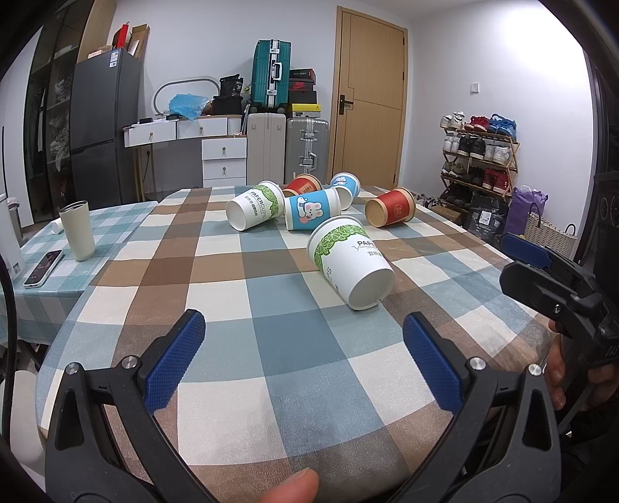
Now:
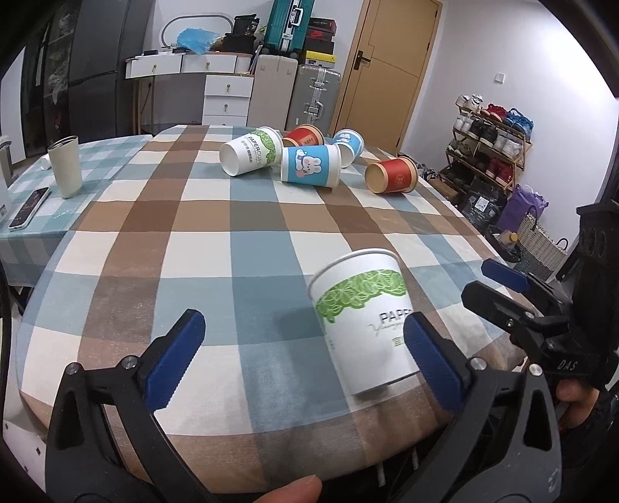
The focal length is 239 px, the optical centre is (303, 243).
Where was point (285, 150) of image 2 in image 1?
[287, 200]
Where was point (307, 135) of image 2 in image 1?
[305, 184]
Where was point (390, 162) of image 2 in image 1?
[386, 195]
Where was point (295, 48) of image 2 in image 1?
[281, 103]
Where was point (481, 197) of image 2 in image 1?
[483, 212]
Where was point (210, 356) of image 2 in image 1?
[237, 388]
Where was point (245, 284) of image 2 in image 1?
[265, 323]
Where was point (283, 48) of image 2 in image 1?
[270, 105]
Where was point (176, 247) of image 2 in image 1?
[196, 296]
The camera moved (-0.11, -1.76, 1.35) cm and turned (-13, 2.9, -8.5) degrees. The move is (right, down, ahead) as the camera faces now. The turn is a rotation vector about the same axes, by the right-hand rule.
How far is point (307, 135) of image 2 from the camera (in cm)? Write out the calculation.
In image 1: (305, 184)
Lens distortion: too large to triangulate
Depth ≈ 41.3 cm
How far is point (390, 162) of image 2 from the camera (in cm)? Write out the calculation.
In image 1: (386, 195)
Lens distortion: too large to triangulate
Depth ≈ 39.6 cm
